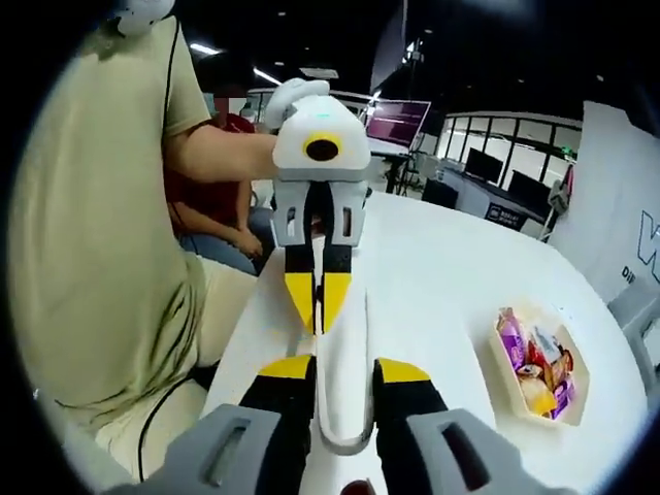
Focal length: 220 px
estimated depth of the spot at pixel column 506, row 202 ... 66.5 inches
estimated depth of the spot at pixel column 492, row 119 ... 123.9 inches
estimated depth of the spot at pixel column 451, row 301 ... 10.7 inches
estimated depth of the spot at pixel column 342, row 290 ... 6.5 inches
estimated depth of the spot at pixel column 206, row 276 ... 13.1 inches
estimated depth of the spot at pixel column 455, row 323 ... 9.3 inches
